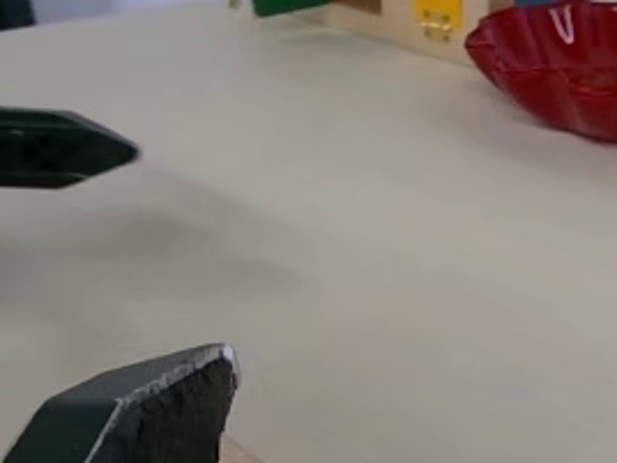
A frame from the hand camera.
What is the distance between the camera and point 132,372?
That's 0.09 metres.
Estimate how far from the lens point 256,284 is.
Around 0.40 metres.
Checking: how far is point 461,65 from my camera right now?
Roughly 0.68 metres.
Can you tell me whether point 553,19 or point 560,185 is closer to the camera?
Point 560,185 is closer to the camera.
